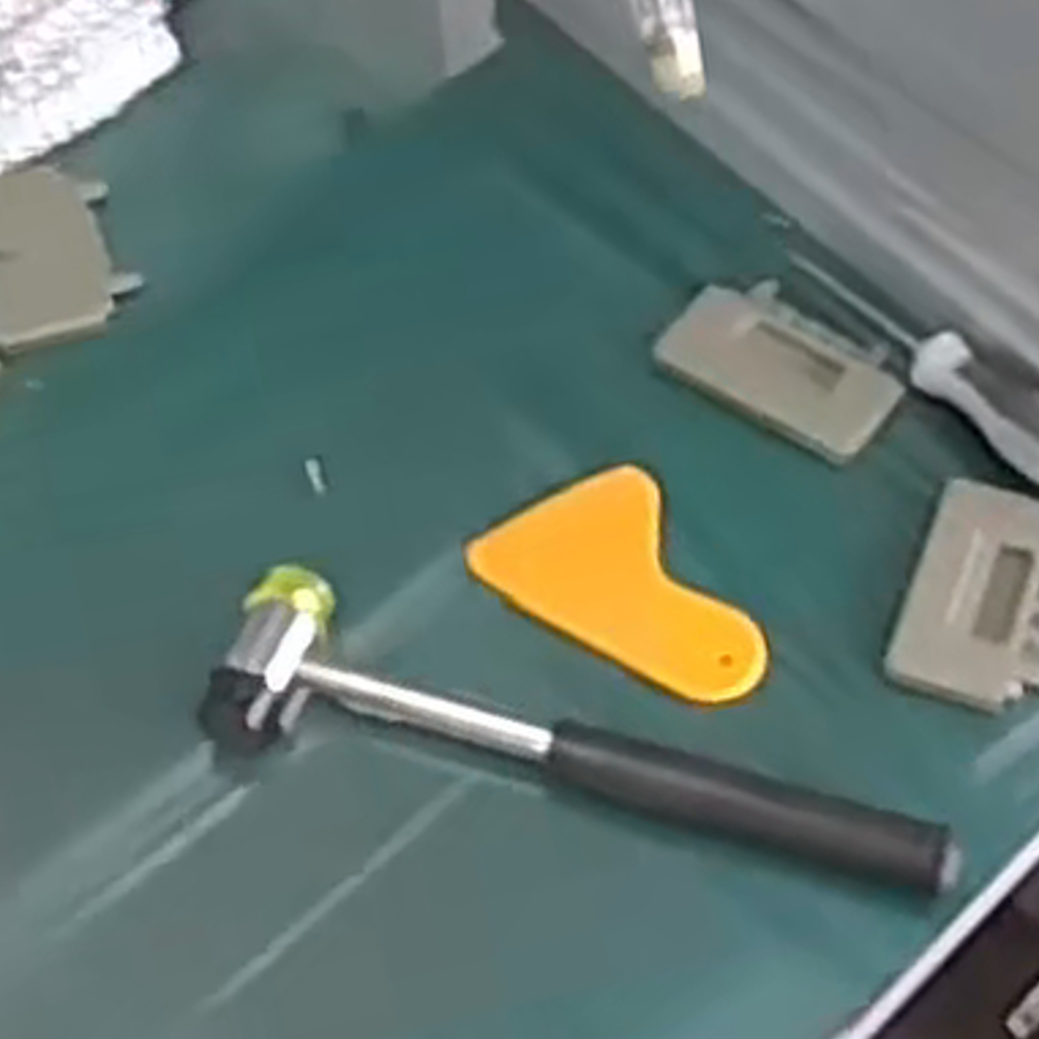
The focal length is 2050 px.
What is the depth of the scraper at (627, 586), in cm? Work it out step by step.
Opposite edges: (564, 486), (722, 706)
Real span ≈ 9.4 cm
Span in pixels = √((722 − 564)² + (706 − 486)²) = 271 px
Distance from the camera = focal length × real span ÷ span in pixels = 2050 × 9.4 ÷ 271 = 71.1 cm
